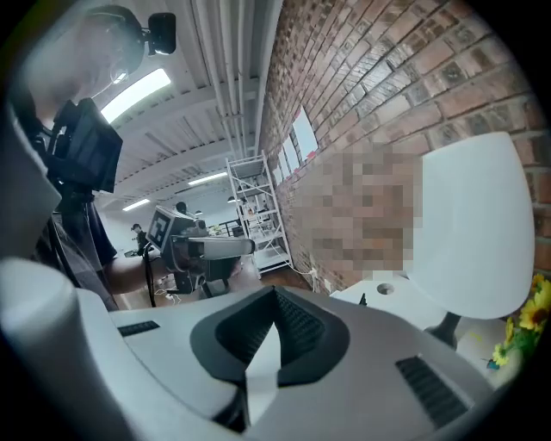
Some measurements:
Query: Please tell me the depth of point (x=227, y=146) as seen from the camera. I need it in metres.
Result: 2.74 m
Query: Could you estimate how far point (x=192, y=207) is from the camera, in metres?
Result: 3.72 m
Query: does the camera sit more than 7.5 m from point (x=225, y=228)
Yes or no?
Result: no
Query: Point (x=195, y=137) closer than point (x=227, y=117)? Yes or no?
Result: no
Query: Can you see whether point (x=157, y=237) or point (x=336, y=108) is farther from the camera?
Result: point (x=336, y=108)
Query: Give me the direct distance from point (x=227, y=117) to point (x=227, y=146). I need it in metres.
Result: 1.28 m
